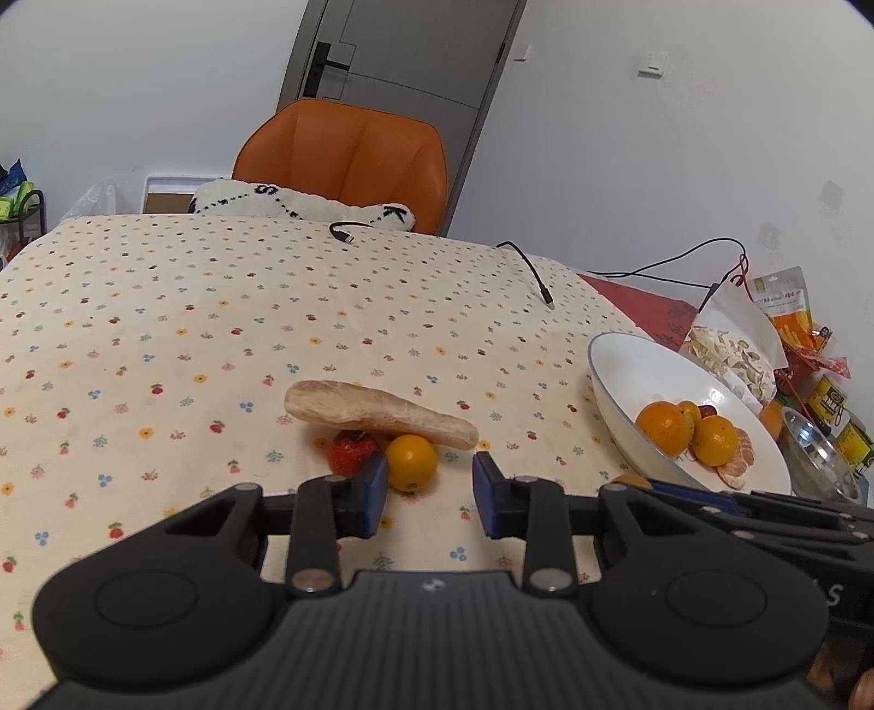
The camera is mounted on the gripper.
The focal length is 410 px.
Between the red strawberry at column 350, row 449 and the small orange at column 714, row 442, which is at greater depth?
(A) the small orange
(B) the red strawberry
(A)
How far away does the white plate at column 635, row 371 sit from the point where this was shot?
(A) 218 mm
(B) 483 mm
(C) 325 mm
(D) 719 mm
(C)
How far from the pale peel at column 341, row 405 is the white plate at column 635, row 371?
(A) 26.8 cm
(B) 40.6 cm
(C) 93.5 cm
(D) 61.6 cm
(A)
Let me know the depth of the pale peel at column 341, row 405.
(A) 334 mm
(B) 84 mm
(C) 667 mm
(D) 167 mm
(D)
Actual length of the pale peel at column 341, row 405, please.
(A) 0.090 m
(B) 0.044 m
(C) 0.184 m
(A)
